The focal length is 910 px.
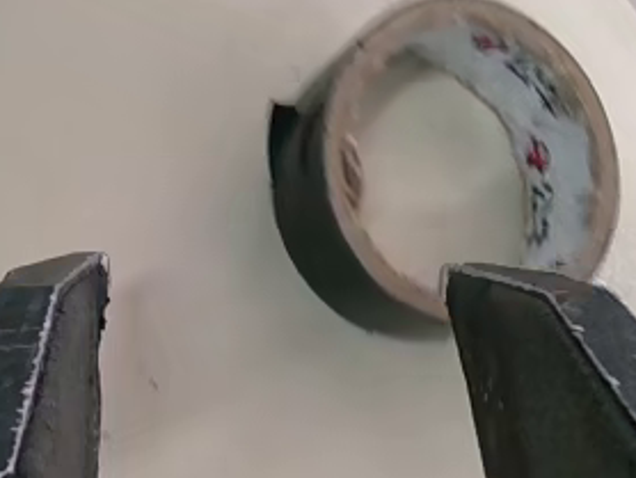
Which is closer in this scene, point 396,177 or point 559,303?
point 559,303

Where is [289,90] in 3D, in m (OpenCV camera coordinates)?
(-0.004, -0.022, 0.137)

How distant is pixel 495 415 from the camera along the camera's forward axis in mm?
107

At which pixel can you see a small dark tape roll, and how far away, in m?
(447,163), 0.144 m

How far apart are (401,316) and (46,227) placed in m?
0.05

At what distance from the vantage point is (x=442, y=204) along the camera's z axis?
14.1 centimetres

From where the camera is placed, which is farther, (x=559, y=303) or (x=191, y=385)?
(x=191, y=385)

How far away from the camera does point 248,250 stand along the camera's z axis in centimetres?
12.8

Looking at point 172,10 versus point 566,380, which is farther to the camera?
point 172,10

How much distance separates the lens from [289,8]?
0.466ft

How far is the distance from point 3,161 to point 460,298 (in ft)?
0.20

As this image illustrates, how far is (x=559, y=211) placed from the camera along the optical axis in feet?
0.49

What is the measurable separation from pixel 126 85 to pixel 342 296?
0.138ft

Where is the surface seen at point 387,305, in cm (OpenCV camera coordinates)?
(0.9, 0.9, 12.4)

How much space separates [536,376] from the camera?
0.287 feet

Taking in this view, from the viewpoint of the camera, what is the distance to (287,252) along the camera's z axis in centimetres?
13.1

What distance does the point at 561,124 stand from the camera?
0.15 m

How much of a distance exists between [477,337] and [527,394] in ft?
0.09
